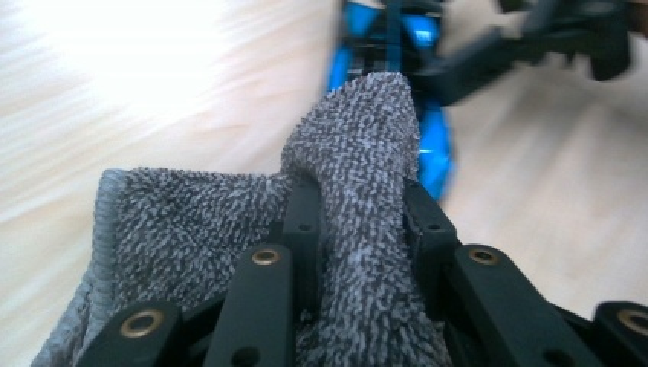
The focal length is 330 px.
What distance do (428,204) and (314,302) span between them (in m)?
0.04

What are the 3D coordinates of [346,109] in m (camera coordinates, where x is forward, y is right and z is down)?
(0.100, 0.007, -0.022)

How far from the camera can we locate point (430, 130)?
157mm

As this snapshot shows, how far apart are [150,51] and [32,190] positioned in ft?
0.34

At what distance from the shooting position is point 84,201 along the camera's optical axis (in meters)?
0.15

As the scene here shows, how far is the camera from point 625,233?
17.2 centimetres

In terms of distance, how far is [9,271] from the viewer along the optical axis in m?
0.13

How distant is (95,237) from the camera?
10.1cm

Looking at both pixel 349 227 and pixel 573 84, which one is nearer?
pixel 349 227

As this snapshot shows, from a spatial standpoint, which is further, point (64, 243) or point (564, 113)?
point (564, 113)

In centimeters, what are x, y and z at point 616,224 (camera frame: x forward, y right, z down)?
(17.5, 15.5, 2.1)

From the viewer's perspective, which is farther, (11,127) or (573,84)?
(573,84)

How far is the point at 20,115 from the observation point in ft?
0.55

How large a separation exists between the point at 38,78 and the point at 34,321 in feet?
0.44

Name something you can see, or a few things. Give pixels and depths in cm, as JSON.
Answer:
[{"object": "grey terry cloth", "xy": [359, 201], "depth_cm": 8.2}]

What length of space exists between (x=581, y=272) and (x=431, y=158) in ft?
0.31

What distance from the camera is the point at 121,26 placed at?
0.21 meters

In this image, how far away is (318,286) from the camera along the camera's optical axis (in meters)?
0.08
